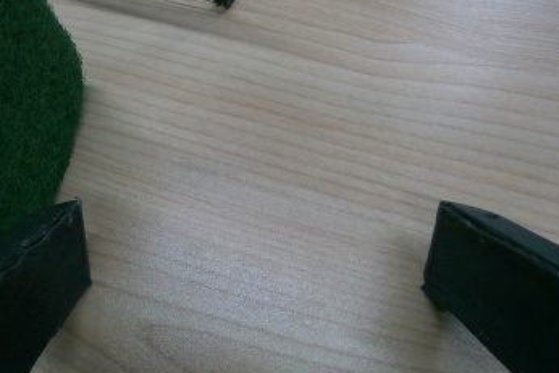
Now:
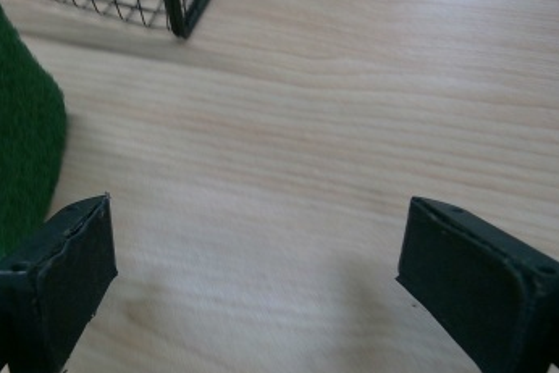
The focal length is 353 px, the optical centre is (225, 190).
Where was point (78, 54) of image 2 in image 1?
[100, 16]
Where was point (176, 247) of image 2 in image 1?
[211, 259]
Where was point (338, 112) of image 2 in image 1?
[409, 107]
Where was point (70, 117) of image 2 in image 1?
[88, 89]
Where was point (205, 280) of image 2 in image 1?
[247, 303]
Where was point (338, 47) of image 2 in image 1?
[408, 31]
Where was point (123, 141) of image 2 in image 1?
[150, 122]
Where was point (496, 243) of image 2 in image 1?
on the gripper
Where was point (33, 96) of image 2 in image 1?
[45, 55]
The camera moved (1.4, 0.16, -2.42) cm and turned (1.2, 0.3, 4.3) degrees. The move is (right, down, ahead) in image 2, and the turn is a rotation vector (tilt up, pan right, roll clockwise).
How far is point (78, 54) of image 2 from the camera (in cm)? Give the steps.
Match in image 1: (100, 16)
Lens distortion: small
With the camera's turn undone = (100, 16) rotated by (-1.2, -0.3, -4.3) degrees = (87, 35)
Parallax in y = 35 − 54 = -19 px
Pixels from centre = 35 − 190 = -155 px
Depth = (focal length × move down − pixels from centre × move ahead) / parallax = (353 × 0.16 − (-155) × (-2.42)) / (-19) = (56.48 − 375.1) / (-19) = -318.62 / (-19) = 16.8 cm
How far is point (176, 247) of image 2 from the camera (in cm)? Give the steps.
Match in image 1: (211, 259)
Lens distortion: small
With the camera's turn undone = (211, 259) rotated by (-1.2, -0.3, -4.3) degrees = (215, 268)
Parallax in x = 215 − 176 = 39 px
Pixels from centre = 215 − 225 = -10 px
Depth = (focal length × move right − pixels from centre × move ahead) / parallax = (353 × 1.4 − (-10) × (-2.42)) / 39 = (494.2 − 24.2) / 39 = 470 / 39 = 12.1 cm
